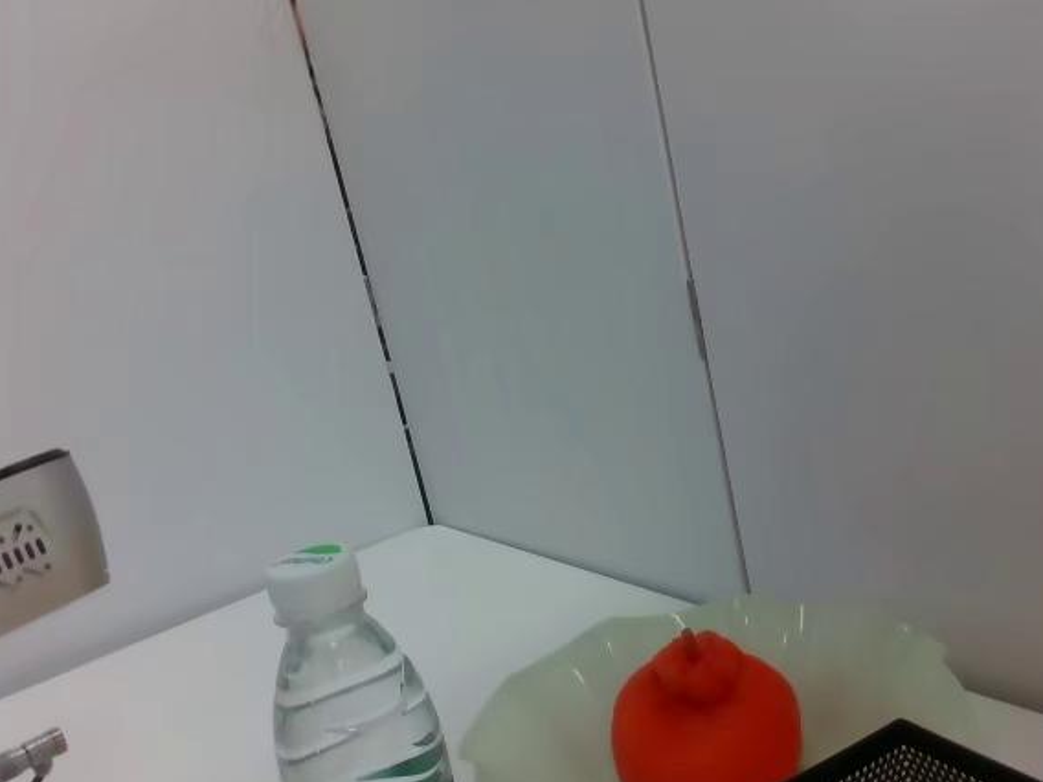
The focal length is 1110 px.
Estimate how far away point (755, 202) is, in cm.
57.7
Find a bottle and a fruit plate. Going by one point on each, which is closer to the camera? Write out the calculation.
Bottle: pixel (366, 777), depth ≈ 39.6 cm
Fruit plate: pixel (863, 670), depth ≈ 52.2 cm
Compare the depths: 39.6 < 52.2
Closer to the camera: bottle
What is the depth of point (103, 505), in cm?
87.5
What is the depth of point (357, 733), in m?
0.40
